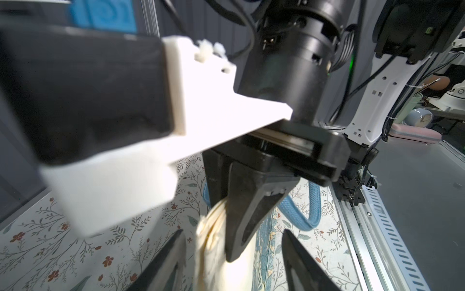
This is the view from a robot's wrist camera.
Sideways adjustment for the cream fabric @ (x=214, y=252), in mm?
left: 11 millimeters
